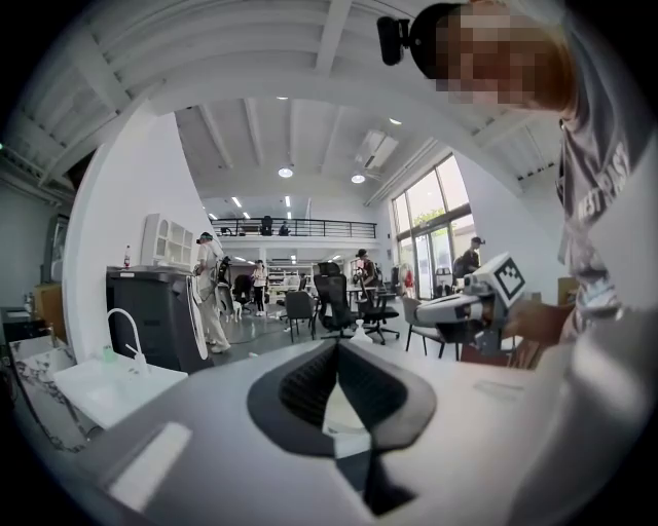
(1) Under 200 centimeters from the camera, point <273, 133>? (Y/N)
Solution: N
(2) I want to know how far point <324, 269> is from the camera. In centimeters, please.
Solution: 192.8 centimeters
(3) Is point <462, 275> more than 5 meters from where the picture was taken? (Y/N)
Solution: N
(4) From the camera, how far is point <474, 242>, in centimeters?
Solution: 236.5 centimeters
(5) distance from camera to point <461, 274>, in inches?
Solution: 96.7 inches
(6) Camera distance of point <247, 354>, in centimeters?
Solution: 173.0 centimeters
